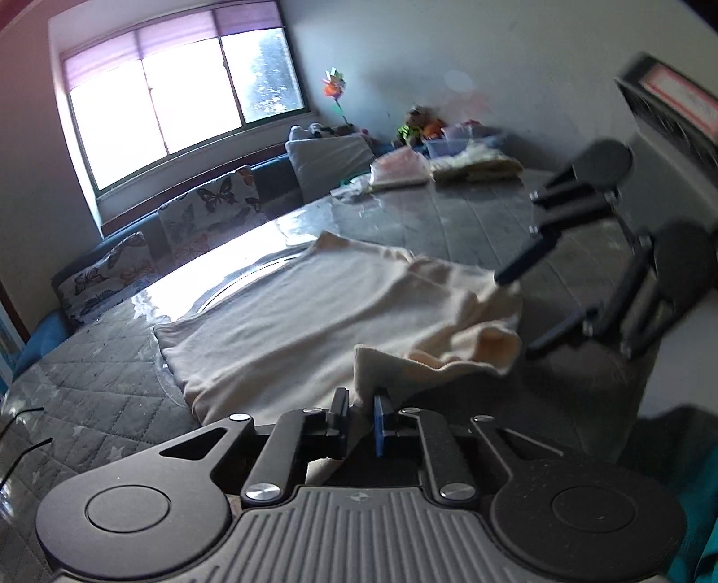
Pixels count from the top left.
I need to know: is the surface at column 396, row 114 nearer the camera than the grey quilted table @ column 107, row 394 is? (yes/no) No.
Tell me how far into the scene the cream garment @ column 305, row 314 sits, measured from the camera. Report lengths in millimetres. About 330 mm.
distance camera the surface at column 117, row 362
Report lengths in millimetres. About 348 mm.
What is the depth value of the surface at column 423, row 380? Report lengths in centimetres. About 17.1 cm.
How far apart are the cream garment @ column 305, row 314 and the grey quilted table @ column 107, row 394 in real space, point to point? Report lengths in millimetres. About 252 mm.
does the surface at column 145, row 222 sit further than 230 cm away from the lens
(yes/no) No.
